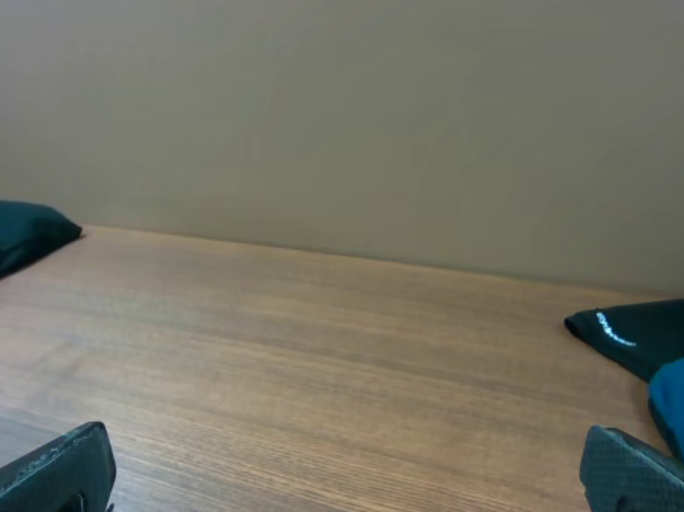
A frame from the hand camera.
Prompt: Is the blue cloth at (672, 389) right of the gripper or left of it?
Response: Right, that's it.

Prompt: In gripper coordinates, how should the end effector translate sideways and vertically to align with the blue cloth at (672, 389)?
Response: It's 24.5 centimeters to the right and 17.2 centimeters down in the gripper's frame.

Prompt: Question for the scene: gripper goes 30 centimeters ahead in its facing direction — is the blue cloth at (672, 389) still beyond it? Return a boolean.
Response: false

